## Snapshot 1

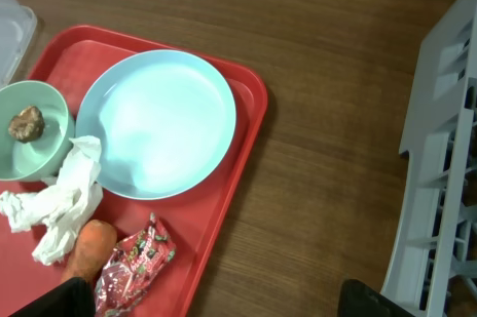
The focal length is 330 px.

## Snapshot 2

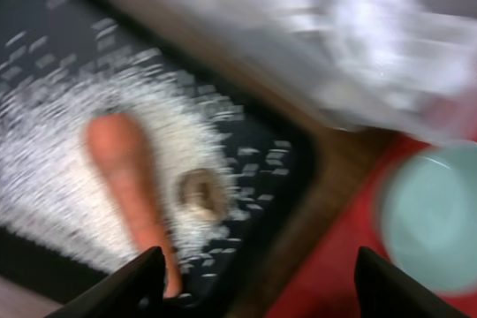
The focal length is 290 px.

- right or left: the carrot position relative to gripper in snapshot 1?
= left
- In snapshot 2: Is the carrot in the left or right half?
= left
